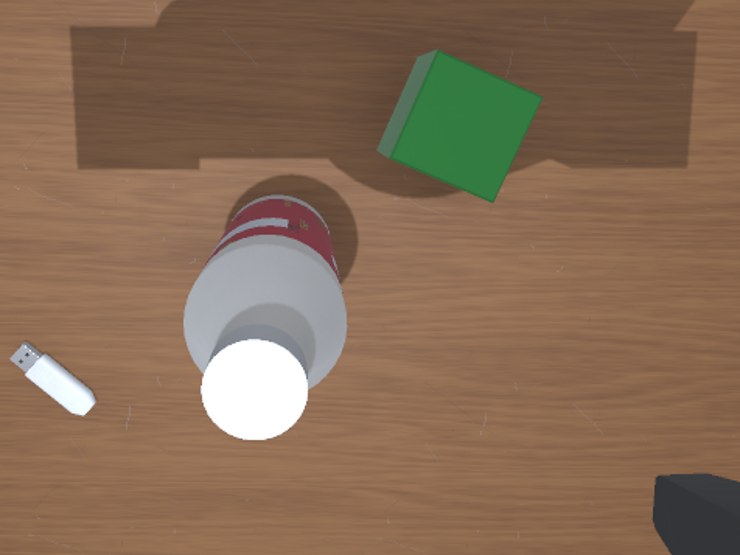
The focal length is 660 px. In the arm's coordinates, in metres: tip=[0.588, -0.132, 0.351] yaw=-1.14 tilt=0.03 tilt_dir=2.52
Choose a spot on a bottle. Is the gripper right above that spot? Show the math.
Bottle: at (269, 302)
Spot straight below the gripper: (298, 196)
Gap right in the picture ≈ -0.009 m
Gap up in the picture ≈ -0.011 m
Picture right, in the arm's axes = (cos(yaw), sin(yaw)) = (cos(-1.14), sin(-1.14)) = (0.418, -0.909)
Picture up, in the arm's axes = (-sin(yaw), cos(yaw)) = (0.909, 0.418)
Move = gap right × picture right + gap up × picture up = -0.009 × (0.418, -0.909) + (-0.011) × (0.909, 0.418) = (-0.014, 0.004) m
Target = tip + move = (0.588, -0.132) + (-0.014, 0.004) = (0.574, -0.128) m
Length of the move = √((-0.014)² + 0.004²) = 0.015 m
Lined up (within 0.02 m)? 0.015 < 0.02, so yes
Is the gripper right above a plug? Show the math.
Plug: at (53, 380)
Spot straight below the gripper: (298, 196)
Gap right in the picture ≈ -0.136 m
Gap up in the picture ≈ -0.100 m
Picture right, in the arm's axes = (cos(yaw), sin(yaw)) = (cos(-1.14), sin(-1.14)) = (0.418, -0.909)
Picture up, in the arm's axes = (-sin(yaw), cos(yaw)) = (0.909, 0.418)
Move = gap right × picture right + gap up × picture up = -0.136 × (0.418, -0.909) + (-0.100) × (0.909, 0.418) = (-0.148, 0.082) m
Target = tip + move = (0.588, -0.132) + (-0.148, 0.082) = (0.440, -0.050) m
Length of the move = √((-0.148)² + 0.082²) = 0.169 m
Lined up (within 0.02 m)? 0.169 ≥ 0.02, so no
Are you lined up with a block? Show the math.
Block: at (459, 123)
Spot straight below the gripper: (298, 196)
Gap right in the picture ≈ 0.075 m
Gap up in the picture ≈ 0.041 m
Picture right, in the arm's axes = (cos(yaw), sin(yaw)) = (cos(-1.14), sin(-1.14)) = (0.418, -0.909)
Picture up, in the arm's axes = (-sin(yaw), cos(yaw)) = (0.909, 0.418)
Move = gap right × picture right + gap up × picture up = 0.075 × (0.418, -0.909) + 0.041 × (0.909, 0.418) = (0.069, -0.051) m
Target = tip + move = (0.588, -0.132) + (0.069, -0.051) = (0.657, -0.183) m
Length of the move = √(0.069² + (-0.051)²) = 0.086 m
Lined up (within 0.02 m)? 0.086 ≥ 0.02, so no
